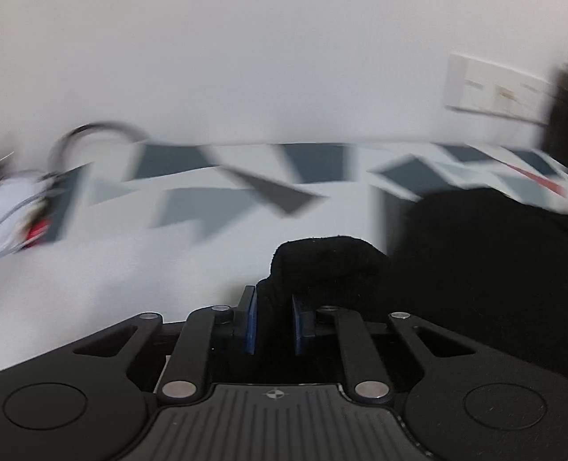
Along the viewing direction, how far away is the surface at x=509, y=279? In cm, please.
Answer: 21.3
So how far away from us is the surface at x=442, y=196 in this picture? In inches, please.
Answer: 11.5
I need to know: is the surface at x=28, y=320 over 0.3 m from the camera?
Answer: nope
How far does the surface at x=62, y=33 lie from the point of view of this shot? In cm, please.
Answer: 26.1
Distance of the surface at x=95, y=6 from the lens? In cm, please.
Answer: 25.6
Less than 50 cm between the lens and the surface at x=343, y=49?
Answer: yep
